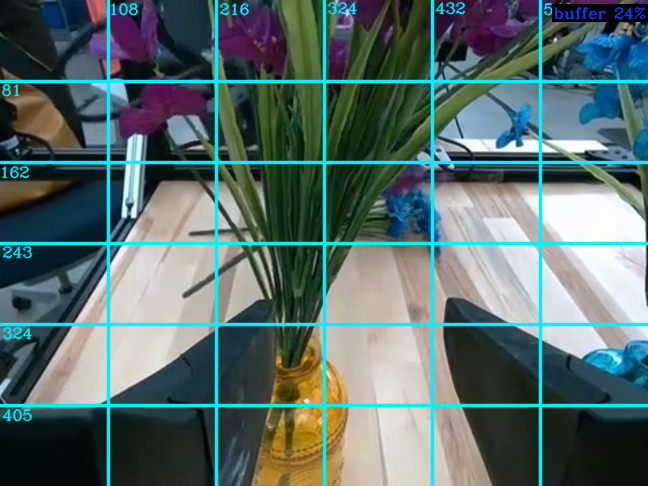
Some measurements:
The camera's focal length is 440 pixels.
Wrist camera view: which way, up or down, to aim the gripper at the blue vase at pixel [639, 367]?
down
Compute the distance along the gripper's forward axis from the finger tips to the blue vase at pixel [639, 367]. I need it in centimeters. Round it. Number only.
11
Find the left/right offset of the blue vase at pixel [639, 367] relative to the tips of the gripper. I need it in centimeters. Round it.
17 to the right
